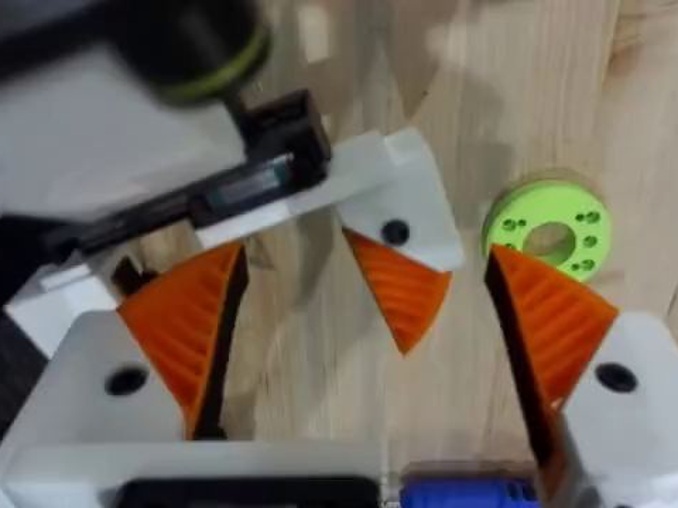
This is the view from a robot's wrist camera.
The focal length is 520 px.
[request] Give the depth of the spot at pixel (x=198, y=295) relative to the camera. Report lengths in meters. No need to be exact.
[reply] approx. 0.15 metres
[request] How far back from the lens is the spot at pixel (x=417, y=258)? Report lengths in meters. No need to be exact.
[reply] approx. 0.20 metres
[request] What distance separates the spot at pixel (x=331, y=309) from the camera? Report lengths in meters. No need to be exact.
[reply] approx. 0.42 metres
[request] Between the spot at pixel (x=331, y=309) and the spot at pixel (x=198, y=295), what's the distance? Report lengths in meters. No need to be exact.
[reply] approx. 0.28 metres
